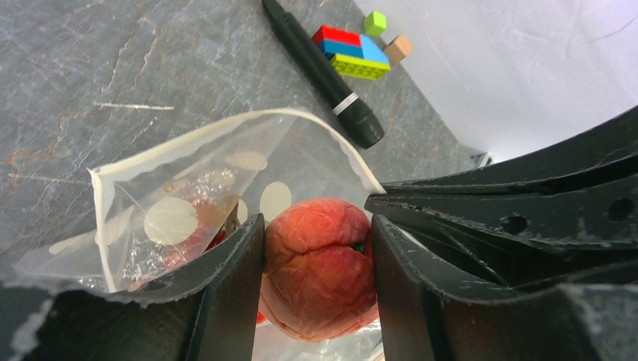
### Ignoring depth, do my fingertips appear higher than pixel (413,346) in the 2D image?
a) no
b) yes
b

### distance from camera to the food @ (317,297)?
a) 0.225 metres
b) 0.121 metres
b

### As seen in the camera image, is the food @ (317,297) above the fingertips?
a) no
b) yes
a

